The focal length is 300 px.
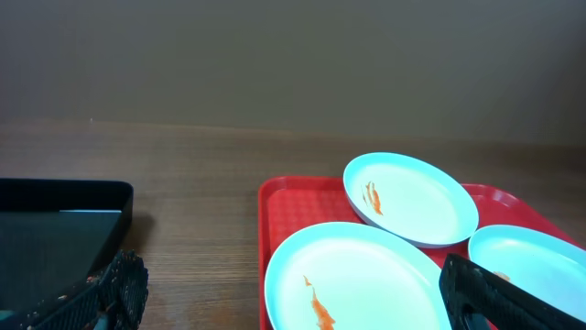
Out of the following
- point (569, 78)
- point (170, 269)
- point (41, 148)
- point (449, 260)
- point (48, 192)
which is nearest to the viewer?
point (449, 260)

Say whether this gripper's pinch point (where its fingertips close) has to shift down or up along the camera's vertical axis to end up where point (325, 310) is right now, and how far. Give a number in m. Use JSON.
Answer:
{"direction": "down", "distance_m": 0.098}

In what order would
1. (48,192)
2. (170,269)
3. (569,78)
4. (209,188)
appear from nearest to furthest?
(170,269), (48,192), (209,188), (569,78)

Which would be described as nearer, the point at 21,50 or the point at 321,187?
the point at 321,187

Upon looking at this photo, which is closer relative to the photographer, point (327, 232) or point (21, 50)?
point (327, 232)

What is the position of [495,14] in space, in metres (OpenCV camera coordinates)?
(0.390, -0.293, 0.568)

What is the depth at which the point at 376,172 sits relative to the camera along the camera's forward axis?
0.47m

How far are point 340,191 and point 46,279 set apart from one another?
1.137ft

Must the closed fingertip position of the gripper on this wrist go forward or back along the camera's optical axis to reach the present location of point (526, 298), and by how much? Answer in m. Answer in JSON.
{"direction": "back", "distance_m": 0.030}

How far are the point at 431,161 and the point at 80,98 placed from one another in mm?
674

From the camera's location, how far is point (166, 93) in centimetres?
56.0

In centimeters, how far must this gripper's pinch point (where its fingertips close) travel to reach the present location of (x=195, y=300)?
21.0

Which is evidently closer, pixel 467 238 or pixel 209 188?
pixel 467 238

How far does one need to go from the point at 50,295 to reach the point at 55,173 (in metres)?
0.22

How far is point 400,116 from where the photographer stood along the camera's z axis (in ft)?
2.14

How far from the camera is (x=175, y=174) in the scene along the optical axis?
43.3 cm

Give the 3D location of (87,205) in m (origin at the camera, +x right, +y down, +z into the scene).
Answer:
(-0.239, 0.046, 0.341)

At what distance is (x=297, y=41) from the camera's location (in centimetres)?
54.4

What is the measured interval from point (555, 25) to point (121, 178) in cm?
84.6

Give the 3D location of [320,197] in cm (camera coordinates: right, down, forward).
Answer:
(3.8, 4.5, 42.3)

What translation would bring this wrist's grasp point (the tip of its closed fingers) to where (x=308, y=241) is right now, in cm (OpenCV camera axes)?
(1.6, 4.8, 22.6)

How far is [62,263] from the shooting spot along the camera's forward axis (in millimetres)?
279

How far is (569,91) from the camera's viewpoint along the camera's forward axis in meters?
0.68

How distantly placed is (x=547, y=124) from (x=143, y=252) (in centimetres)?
89.8

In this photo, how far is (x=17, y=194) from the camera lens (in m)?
0.33

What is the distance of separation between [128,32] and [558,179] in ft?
2.77

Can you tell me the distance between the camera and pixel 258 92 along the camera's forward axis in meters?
0.58
